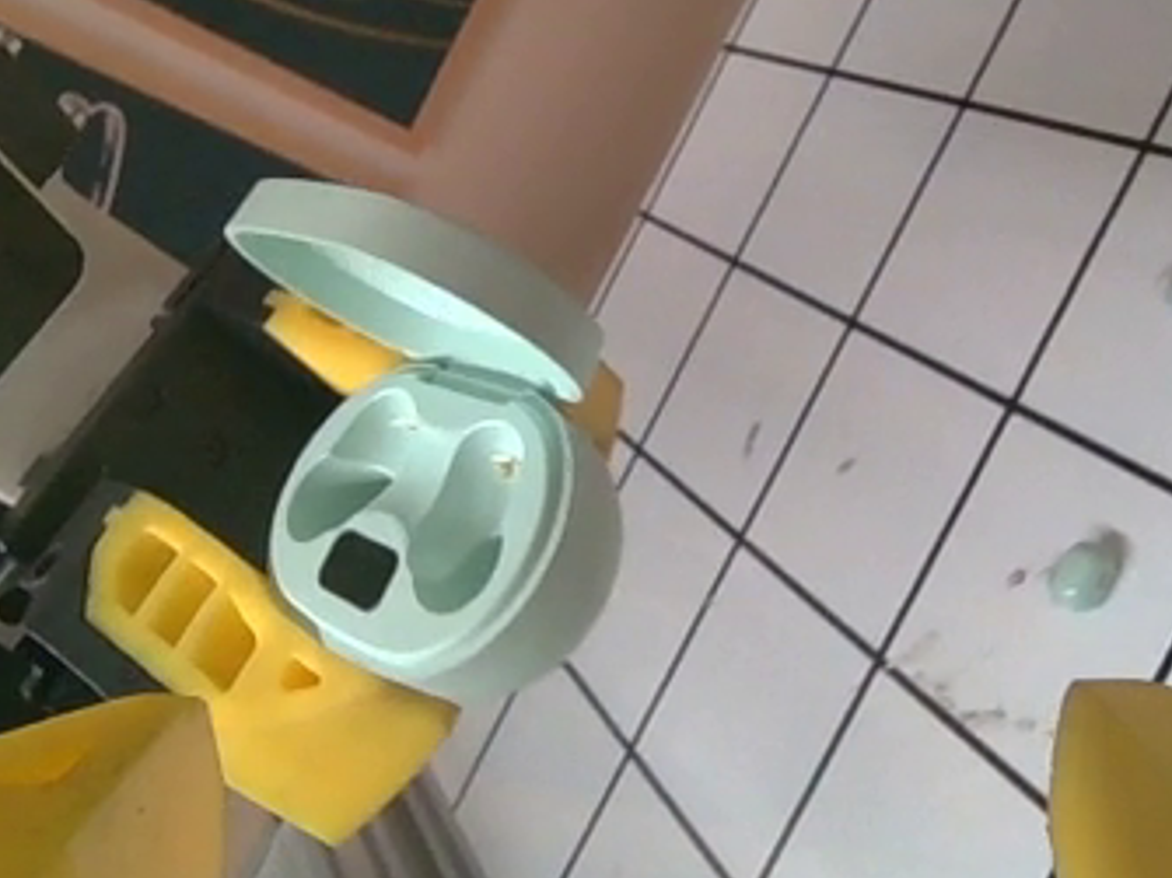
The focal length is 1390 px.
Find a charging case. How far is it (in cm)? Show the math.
Pixel: (446, 529)
Edge pixels: (404, 206), (466, 702)
Apparent span = √((466 − 404)² + (702 − 206)²) = 500 px
Actual span ≈ 6.1 cm
Distance from the camera = focal length × actual span / apparent span = 1390 × 6.1 / 500 = 17.0 cm
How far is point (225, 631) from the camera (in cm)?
19.0
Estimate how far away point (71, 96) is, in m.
0.698
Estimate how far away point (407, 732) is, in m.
0.178
